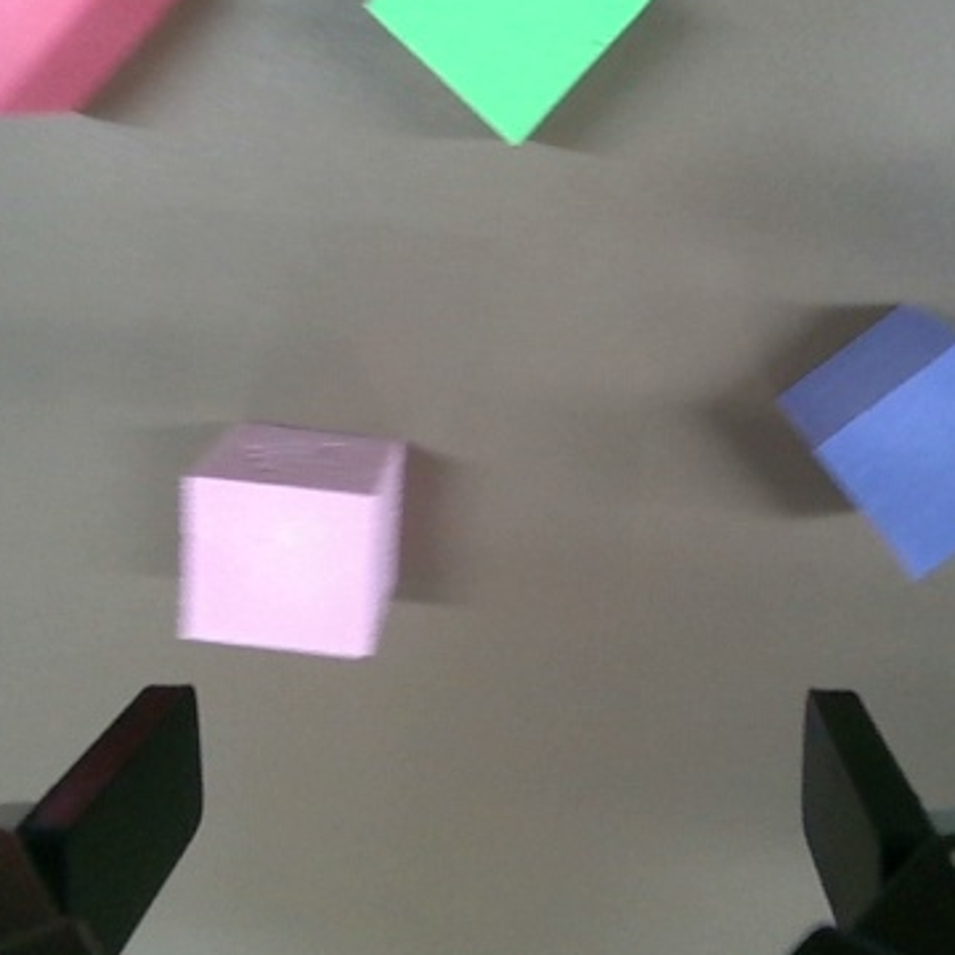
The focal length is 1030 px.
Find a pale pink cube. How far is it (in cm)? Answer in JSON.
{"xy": [295, 542], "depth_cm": 34.2}
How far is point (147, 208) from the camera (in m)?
0.37
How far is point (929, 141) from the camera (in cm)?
37.0
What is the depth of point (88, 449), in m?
0.40
